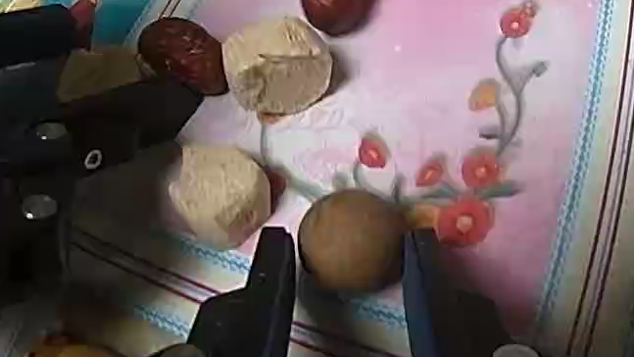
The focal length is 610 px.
### Find the distance between the brown ball at (351, 233) and the camera. [m] Round it. Format: JSON
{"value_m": 0.12}

### How wide is the brown ball at (351, 233), for grasping purposes? [m] Round it. Format: JSON
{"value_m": 0.02}

